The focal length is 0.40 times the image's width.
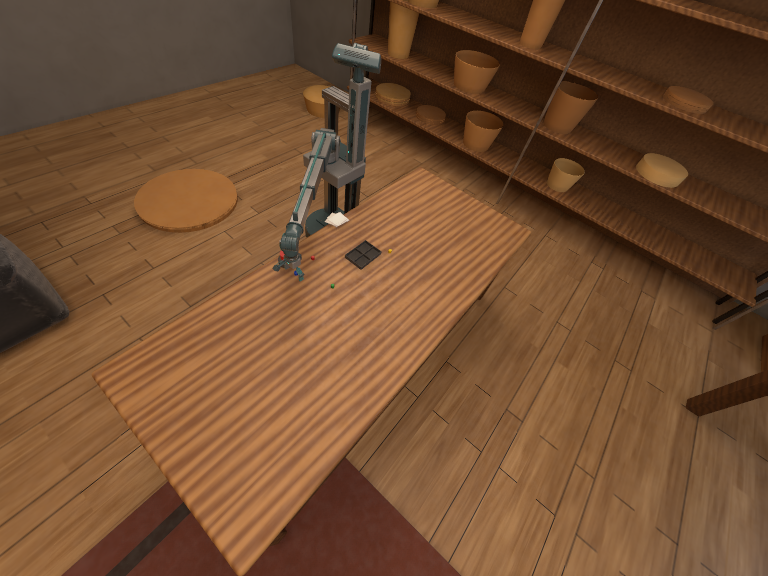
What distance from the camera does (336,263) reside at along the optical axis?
1.85 metres

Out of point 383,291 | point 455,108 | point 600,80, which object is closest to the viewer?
point 383,291

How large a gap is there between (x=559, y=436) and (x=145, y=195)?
3947mm

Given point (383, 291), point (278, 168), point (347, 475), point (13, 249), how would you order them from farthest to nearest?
point (278, 168)
point (13, 249)
point (347, 475)
point (383, 291)

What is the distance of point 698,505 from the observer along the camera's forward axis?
207.2 centimetres

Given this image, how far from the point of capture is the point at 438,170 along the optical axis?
3970mm

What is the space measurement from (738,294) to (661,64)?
202.3 cm

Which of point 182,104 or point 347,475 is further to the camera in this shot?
point 182,104

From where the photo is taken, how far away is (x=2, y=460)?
1737 mm

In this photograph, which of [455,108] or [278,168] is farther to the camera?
[455,108]

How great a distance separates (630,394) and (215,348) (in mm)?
2897

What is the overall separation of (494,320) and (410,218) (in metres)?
1.20

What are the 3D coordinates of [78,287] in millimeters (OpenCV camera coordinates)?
(-2267, -4, 2398)

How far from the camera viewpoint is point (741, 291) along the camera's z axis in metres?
2.79

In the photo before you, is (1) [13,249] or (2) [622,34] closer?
(1) [13,249]

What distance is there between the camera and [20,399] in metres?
1.92

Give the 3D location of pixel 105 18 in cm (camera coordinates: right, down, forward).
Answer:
(-289.1, -279.7, 335.4)

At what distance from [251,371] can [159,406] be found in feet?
1.17

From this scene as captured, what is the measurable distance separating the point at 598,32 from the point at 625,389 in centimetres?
295.5

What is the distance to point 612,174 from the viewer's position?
10.626 feet

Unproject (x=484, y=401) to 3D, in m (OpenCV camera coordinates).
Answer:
(0.713, 0.806, 2.294)

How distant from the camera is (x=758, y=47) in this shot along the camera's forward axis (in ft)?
7.42

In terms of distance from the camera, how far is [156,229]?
282.5 cm
